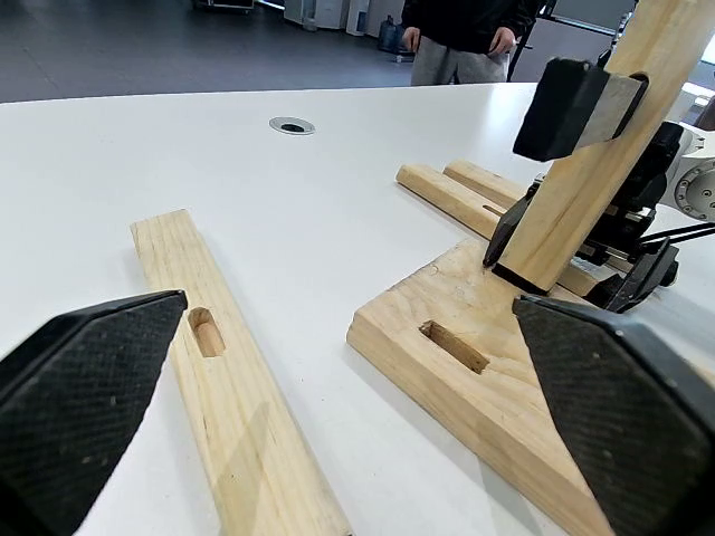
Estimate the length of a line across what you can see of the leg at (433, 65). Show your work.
Physical size ≈ 15.9 cm
Edge pixels: (414, 59), (454, 72)
Size in pixels = sqrt((454 - 414)^2 + (72 - 59)^2) = 42 px
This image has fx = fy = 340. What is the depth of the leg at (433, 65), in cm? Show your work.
Distance = focal length * physical size / size in pixels = 340 * 15.9 / 42 = 128.7 cm
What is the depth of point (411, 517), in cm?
13.8
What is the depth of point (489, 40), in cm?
119.9
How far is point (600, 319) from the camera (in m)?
0.064
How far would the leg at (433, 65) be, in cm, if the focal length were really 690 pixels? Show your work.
Distance = focal length * physical size / size in pixels = 690 * 15.9 / 42 = 261.2 cm
